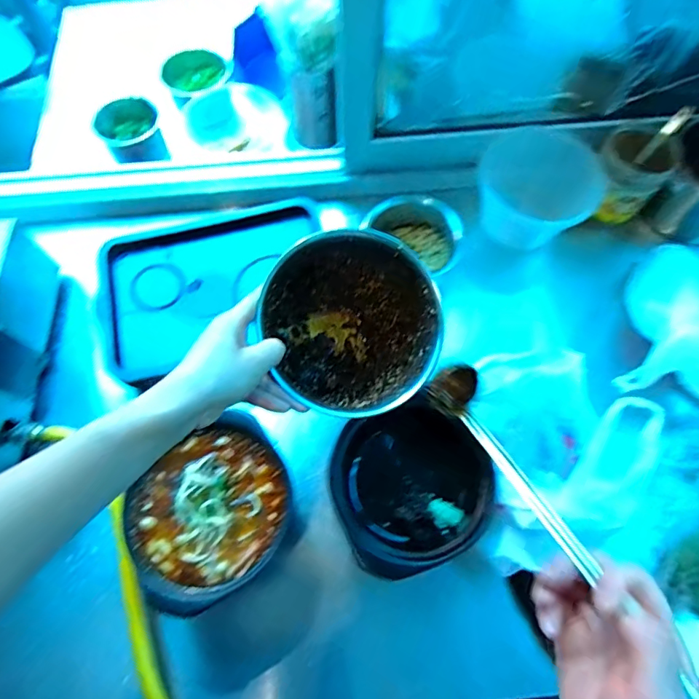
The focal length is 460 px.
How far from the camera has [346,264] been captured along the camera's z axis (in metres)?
0.460

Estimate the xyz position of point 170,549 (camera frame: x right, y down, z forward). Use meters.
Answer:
(-0.187, 0.209, 0.487)

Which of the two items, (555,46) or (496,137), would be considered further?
(555,46)

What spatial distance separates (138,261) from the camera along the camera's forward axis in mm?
633

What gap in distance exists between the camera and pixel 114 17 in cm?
113.7

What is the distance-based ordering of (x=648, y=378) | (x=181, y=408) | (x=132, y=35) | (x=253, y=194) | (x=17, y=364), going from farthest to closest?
(x=132, y=35) > (x=253, y=194) > (x=17, y=364) > (x=648, y=378) > (x=181, y=408)

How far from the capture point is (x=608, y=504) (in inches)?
16.37

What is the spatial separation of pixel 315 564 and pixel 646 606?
0.378 meters

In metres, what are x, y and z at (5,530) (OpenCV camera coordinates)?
(-0.197, 0.104, 0.266)

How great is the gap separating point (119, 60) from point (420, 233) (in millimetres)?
960

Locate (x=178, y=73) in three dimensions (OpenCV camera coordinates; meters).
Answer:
(-0.311, -0.503, 0.846)

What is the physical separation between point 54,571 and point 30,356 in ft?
0.874

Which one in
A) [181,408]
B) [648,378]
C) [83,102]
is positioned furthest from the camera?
[83,102]

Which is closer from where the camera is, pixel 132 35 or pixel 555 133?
pixel 555 133

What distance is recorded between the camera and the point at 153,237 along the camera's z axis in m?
0.638

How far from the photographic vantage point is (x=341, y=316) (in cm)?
49.2

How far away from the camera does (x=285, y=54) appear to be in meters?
0.696

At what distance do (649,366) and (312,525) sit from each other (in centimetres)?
42.6

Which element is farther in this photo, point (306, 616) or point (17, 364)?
point (17, 364)

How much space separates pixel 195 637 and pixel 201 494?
0.591ft

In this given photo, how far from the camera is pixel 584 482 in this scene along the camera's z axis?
431 millimetres

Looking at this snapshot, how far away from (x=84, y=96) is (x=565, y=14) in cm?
98.7

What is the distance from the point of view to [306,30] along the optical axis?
0.656 meters
